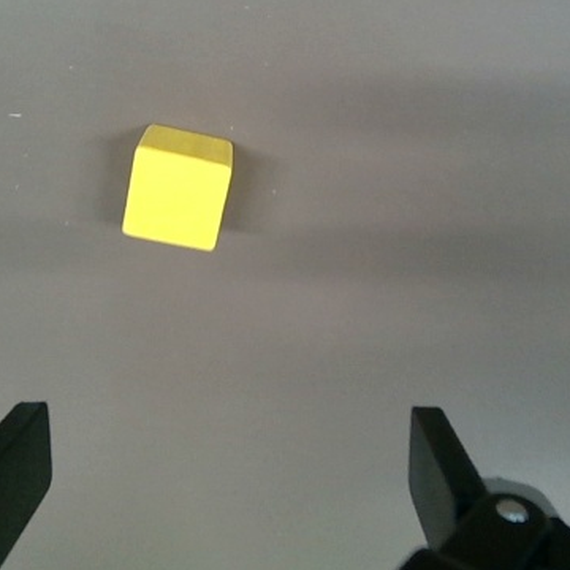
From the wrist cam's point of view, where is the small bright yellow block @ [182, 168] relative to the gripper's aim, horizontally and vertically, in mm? left: 34 millimetres, up: 58 millimetres
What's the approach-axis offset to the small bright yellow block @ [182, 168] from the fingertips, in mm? 152 millimetres
